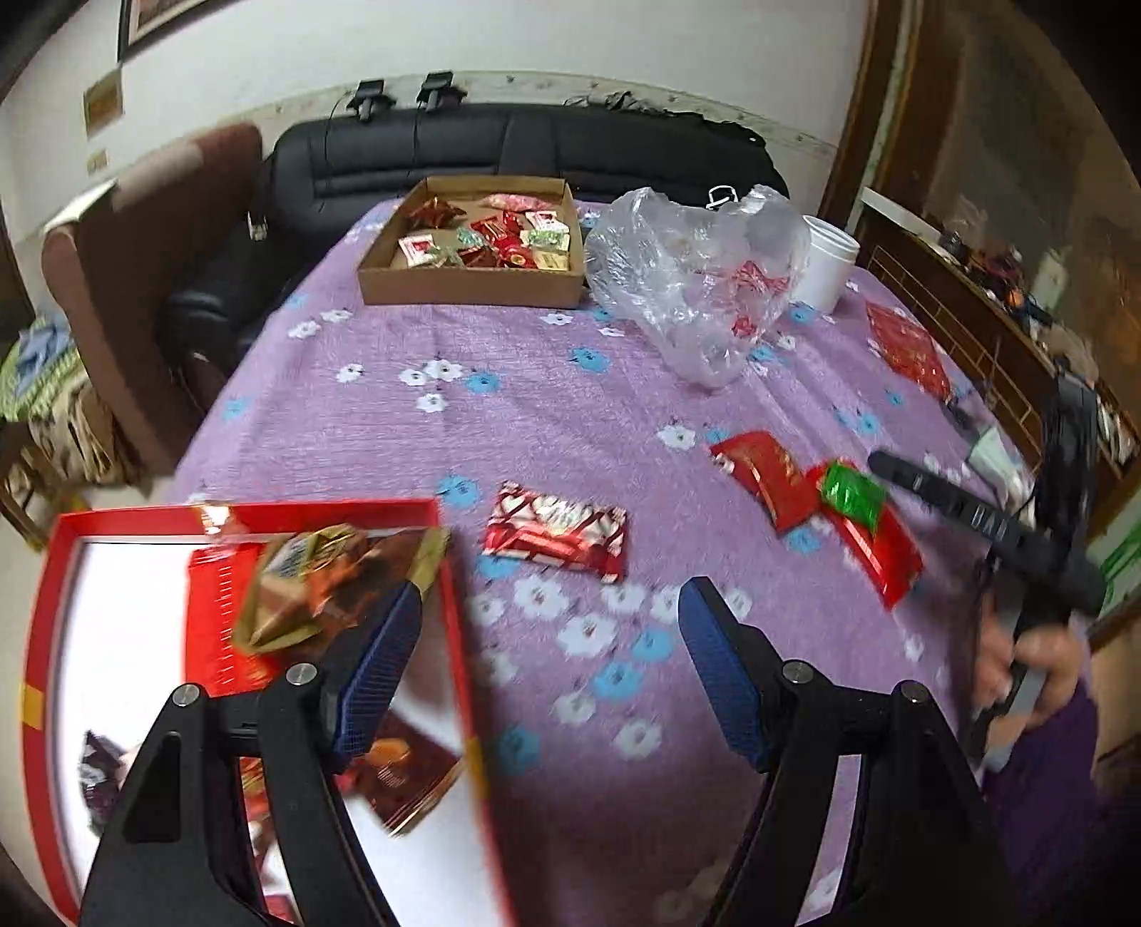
Side to side, the width of the red-and-white packet is about 3 cm.
Measured in 3D, the distance from the black sofa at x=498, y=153 to the red-and-white packet at x=556, y=530 is 136 cm.
Of the two, the red box and the black sofa, the farther is the black sofa.
The camera sees the red-and-white packet at a depth of 22 cm.
The longest side of the red-and-white packet is approximately 7 cm.
